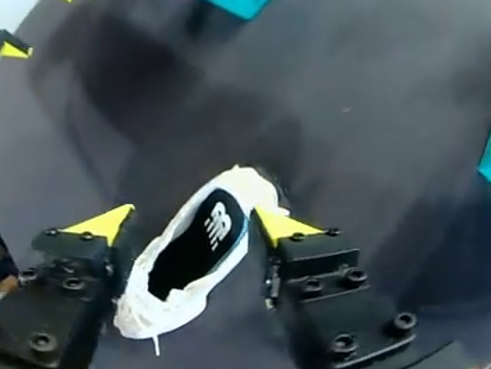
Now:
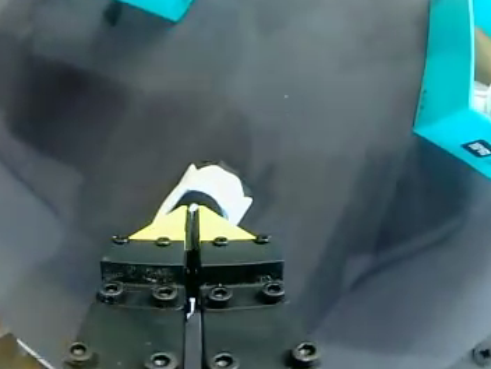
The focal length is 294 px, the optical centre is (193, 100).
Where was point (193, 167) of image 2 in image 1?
[237, 166]
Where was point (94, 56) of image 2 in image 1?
[164, 45]
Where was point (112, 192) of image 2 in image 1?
[155, 177]
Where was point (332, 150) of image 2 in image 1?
[386, 176]
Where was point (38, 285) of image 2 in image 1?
hidden
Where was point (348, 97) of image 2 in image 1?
[413, 120]
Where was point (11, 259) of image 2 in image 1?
[49, 221]
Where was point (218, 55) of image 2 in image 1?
[284, 57]
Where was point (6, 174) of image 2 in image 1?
[64, 143]
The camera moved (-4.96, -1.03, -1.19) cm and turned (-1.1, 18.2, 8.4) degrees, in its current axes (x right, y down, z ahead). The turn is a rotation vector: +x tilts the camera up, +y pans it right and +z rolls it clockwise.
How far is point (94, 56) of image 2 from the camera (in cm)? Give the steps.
Same point in image 1: (164, 45)
Lens distortion: too large to triangulate
Depth by eye ~ 45.5 cm
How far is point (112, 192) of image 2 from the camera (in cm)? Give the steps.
Same point in image 1: (155, 177)
Lens distortion: too large to triangulate
Depth by eye ~ 39.2 cm
